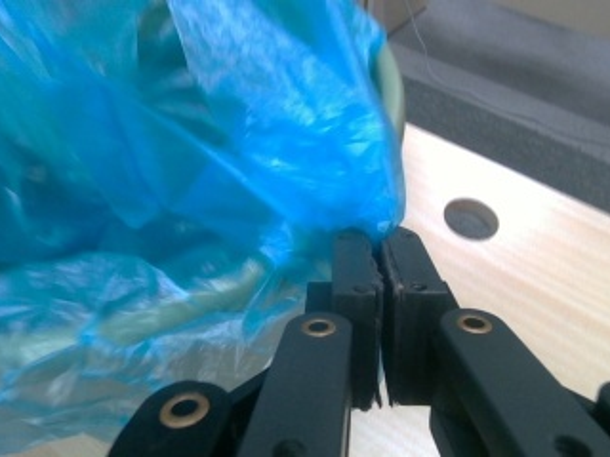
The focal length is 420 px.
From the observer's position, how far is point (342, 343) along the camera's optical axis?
0.209ft

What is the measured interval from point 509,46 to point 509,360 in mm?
2068

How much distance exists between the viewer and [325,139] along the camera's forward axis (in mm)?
123

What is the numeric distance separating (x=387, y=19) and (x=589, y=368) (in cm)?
172.6

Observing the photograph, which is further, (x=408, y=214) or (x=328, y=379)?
(x=408, y=214)

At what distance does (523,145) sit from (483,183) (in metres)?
1.140

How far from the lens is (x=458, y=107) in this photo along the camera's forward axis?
147.6 centimetres

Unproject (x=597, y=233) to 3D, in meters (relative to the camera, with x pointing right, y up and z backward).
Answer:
(0.266, -0.004, -0.357)

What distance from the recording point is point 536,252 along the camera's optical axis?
0.345 meters

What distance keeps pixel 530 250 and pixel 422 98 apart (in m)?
1.289

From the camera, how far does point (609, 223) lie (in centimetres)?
36.4

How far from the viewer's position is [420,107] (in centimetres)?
147.2

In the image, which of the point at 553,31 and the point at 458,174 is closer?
the point at 458,174

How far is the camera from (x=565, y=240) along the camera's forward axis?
1.158 feet

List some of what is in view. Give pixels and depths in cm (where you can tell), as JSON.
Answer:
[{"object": "worktop", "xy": [576, 286], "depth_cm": 32.4}, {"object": "blue plastic bag", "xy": [216, 143]}]

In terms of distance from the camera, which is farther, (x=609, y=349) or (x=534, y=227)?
(x=534, y=227)

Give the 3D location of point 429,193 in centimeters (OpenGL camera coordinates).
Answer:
(11.9, 3.4, -38.7)

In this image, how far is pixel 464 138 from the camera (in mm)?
1375
